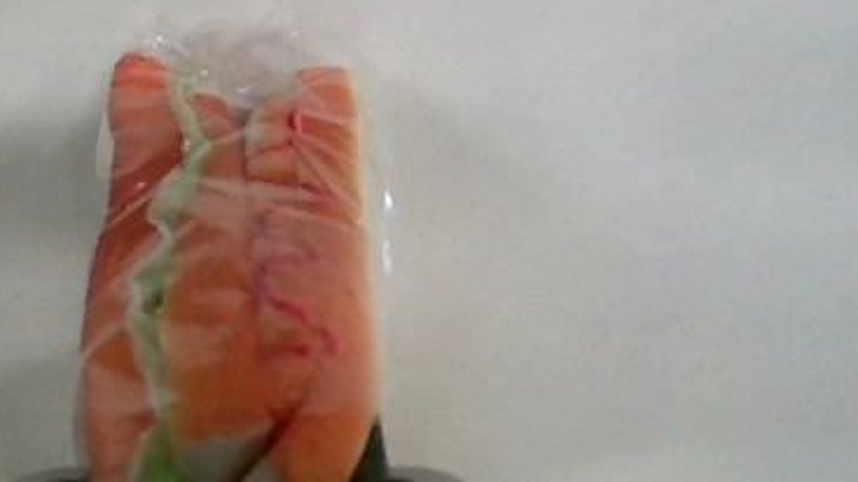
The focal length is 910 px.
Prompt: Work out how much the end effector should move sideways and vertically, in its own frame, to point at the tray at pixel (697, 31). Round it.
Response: right by 4 inches, up by 3 inches

